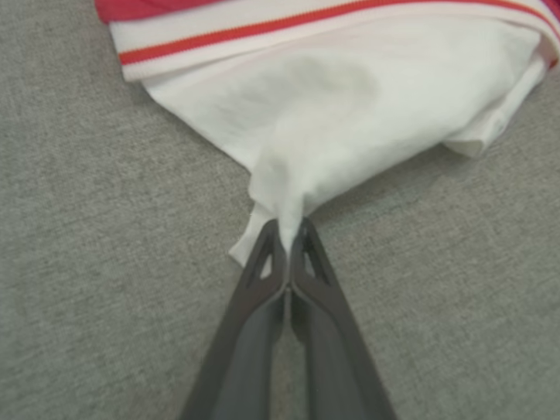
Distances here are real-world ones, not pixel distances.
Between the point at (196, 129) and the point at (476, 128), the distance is 85 mm.
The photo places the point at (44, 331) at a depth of 88 mm.
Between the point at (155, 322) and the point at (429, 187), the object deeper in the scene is the point at (429, 187).
